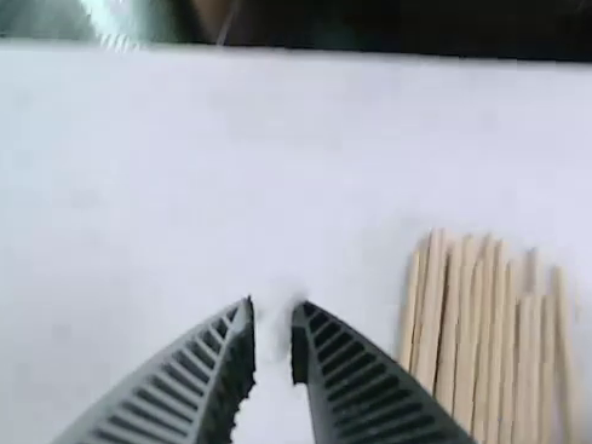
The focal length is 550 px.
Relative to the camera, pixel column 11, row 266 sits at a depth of 32.0 cm.
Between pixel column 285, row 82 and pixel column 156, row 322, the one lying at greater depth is pixel column 285, row 82.
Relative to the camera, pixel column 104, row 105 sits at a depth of 38.5 cm.
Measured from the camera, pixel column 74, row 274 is 31.5 cm away.
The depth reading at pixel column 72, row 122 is 37.9 cm.
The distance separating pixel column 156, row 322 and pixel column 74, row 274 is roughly 6.1 cm.
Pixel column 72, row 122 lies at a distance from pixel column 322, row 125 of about 17.5 cm.
